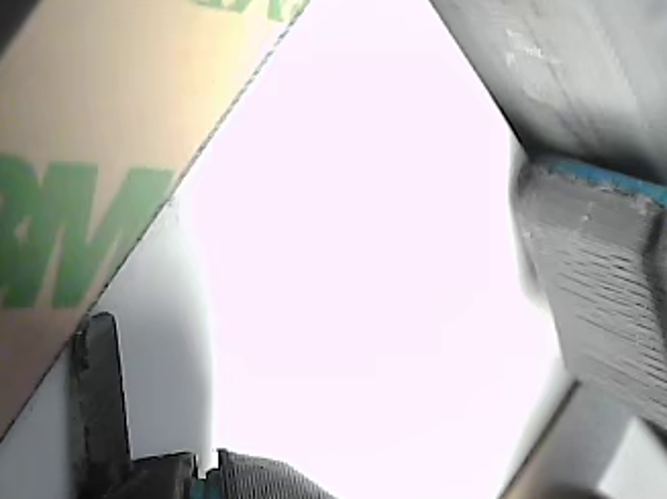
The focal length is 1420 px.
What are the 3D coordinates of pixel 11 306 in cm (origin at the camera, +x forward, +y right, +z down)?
(10.1, -2.4, 0.4)

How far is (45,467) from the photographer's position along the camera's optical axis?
115mm

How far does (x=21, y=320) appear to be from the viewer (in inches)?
4.05

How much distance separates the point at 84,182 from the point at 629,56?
54mm

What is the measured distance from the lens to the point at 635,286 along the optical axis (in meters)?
0.135

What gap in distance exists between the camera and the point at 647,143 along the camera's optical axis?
0.458ft

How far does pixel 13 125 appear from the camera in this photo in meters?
0.094

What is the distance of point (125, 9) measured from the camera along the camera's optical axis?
3.82 inches

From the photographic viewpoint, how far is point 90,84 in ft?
0.320

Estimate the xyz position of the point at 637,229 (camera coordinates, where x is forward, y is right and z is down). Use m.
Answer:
(0.132, 0.029, -0.002)

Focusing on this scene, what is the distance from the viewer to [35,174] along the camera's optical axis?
97 mm

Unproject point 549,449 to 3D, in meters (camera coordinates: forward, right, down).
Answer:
(0.199, 0.031, 0.029)

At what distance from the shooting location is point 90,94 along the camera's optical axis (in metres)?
0.098
